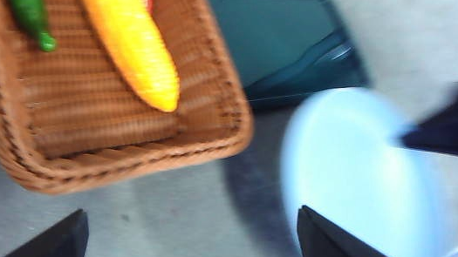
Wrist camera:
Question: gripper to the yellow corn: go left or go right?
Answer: The yellow corn? left.

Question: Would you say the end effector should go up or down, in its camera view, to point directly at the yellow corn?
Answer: Head up to aim at the yellow corn.

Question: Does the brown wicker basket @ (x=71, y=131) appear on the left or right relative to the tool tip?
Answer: The brown wicker basket? left.

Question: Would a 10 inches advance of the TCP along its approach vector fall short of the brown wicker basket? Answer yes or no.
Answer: no

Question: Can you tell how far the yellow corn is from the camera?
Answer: The yellow corn sits about 12.7 inches away.

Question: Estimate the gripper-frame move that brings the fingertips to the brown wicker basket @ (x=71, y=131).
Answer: Move 3.8 inches to the left, 1.7 inches down and 7.3 inches forward.

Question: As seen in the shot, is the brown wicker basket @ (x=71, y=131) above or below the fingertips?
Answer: The brown wicker basket @ (x=71, y=131) appears above the fingertips in the shot.

